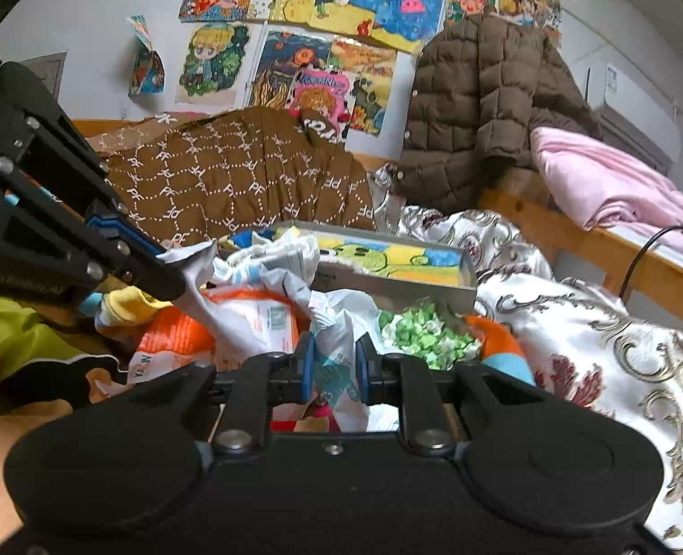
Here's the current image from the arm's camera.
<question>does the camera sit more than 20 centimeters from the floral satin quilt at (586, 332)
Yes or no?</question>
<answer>Yes.</answer>
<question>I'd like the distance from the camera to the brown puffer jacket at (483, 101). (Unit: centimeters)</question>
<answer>Close to 65.8 centimeters.</answer>
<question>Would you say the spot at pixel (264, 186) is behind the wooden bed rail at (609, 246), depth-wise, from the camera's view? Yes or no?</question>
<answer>Yes.</answer>
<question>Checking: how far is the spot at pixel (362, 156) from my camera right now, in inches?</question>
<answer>Approximately 44.2 inches.</answer>
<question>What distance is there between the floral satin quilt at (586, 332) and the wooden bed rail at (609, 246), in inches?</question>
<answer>7.6 inches or so.</answer>
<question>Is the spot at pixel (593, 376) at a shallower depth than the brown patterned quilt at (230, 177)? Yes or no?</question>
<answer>Yes.</answer>
